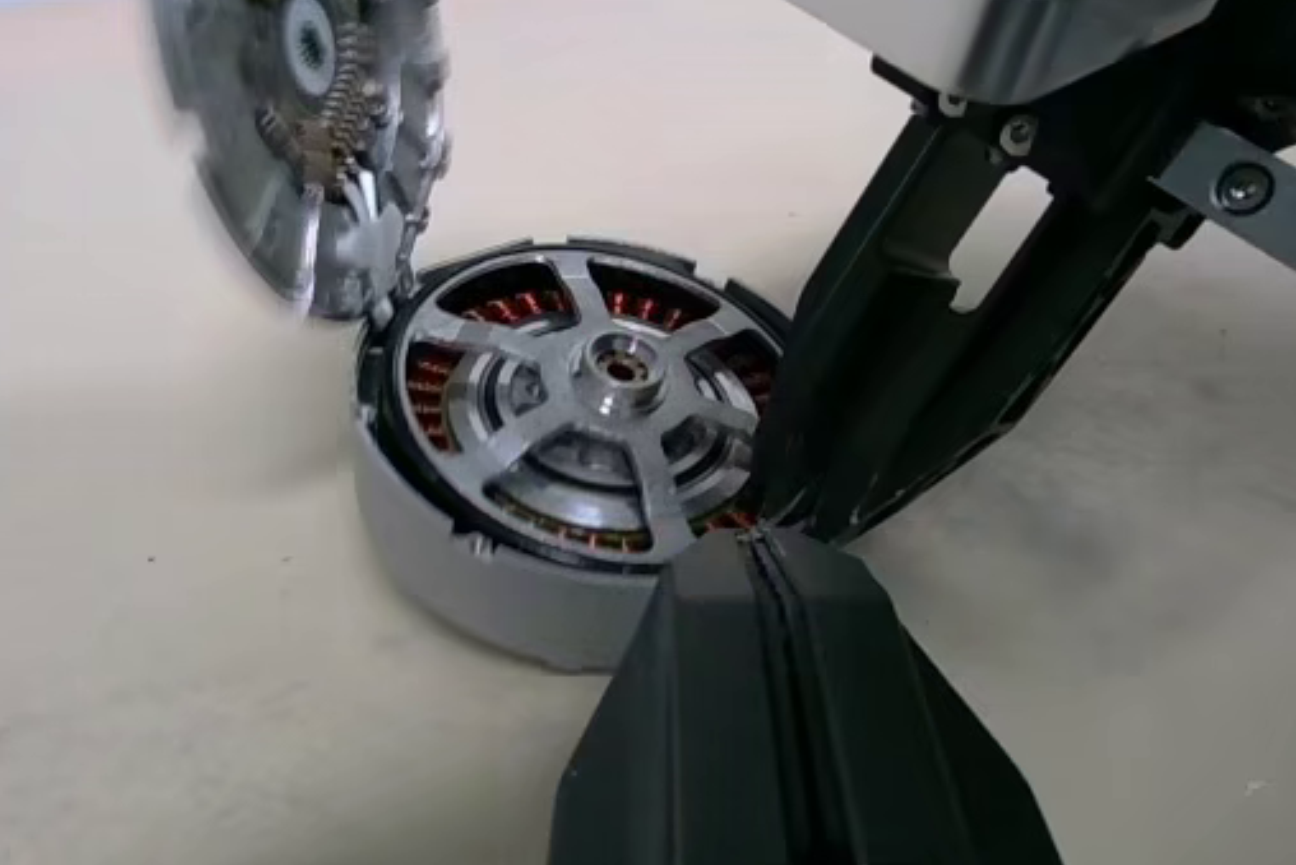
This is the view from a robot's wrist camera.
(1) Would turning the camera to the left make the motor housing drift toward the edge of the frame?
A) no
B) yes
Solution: A) no
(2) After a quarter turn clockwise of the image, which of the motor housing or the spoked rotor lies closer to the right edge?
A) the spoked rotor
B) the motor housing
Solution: A) the spoked rotor
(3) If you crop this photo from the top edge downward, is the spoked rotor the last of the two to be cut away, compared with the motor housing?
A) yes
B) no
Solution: B) no
